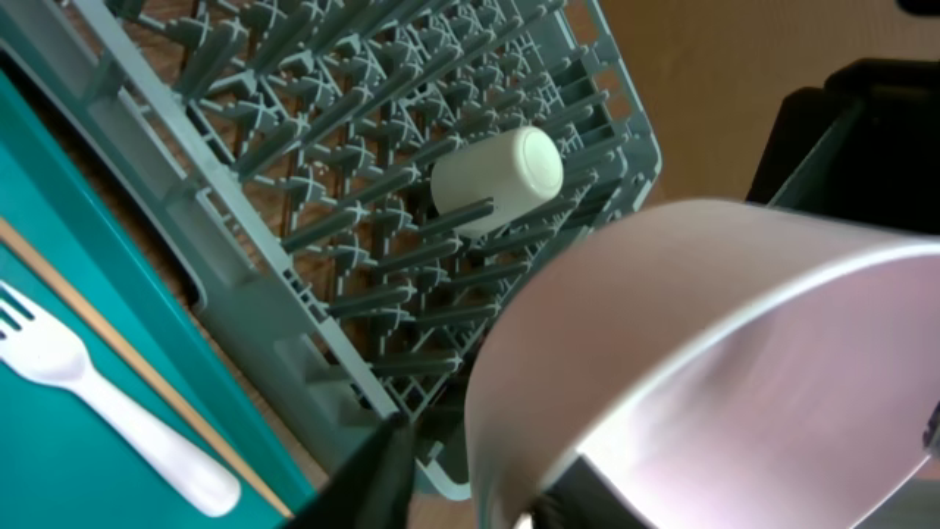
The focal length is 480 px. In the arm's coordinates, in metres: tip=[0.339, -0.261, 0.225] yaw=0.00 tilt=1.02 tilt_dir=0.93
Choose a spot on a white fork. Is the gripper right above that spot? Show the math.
White fork: pixel (44, 353)
Going straight down, the gripper lands at: (466, 434)
Offset right in the image ≈ -0.054 m
Offset up in the image ≈ 0.027 m
Image right, in the arm's axes = (cos(yaw), sin(yaw)) = (cos(0.00), sin(0.00)) = (1.000, 0.000)
Image up, in the arm's axes = (-sin(yaw), cos(yaw)) = (0.000, 1.000)
Move = offset right × image right + offset up × image up = -0.054 × (1.000, 0.000) + 0.027 × (0.000, 1.000) = (-0.054, 0.027) m
Target = tip + move = (0.339, -0.261) + (-0.054, 0.027) = (0.285, -0.234) m
Length of the move = √((-0.054)² + 0.027²) = 0.060 m
Lined up (within 0.02 m)? 0.060 ≥ 0.02, so no
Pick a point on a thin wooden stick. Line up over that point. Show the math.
Thin wooden stick: pixel (99, 321)
Going straight down, the gripper lands at: (466, 434)
Offset right in the image ≈ -0.037 m
Offset up in the image ≈ 0.045 m
Image right, in the arm's axes = (cos(yaw), sin(yaw)) = (cos(0.00), sin(0.00)) = (1.000, 0.000)
Image up, in the arm's axes = (-sin(yaw), cos(yaw)) = (0.000, 1.000)
Move = offset right × image right + offset up × image up = -0.037 × (1.000, 0.000) + 0.045 × (0.000, 1.000) = (-0.037, 0.045) m
Target = tip + move = (0.339, -0.261) + (-0.037, 0.045) = (0.302, -0.216) m
Length of the move = √((-0.037)² + 0.045²) = 0.058 m
Lined up before the move (within 0.02 m)? 0.058 ≥ 0.02, so no
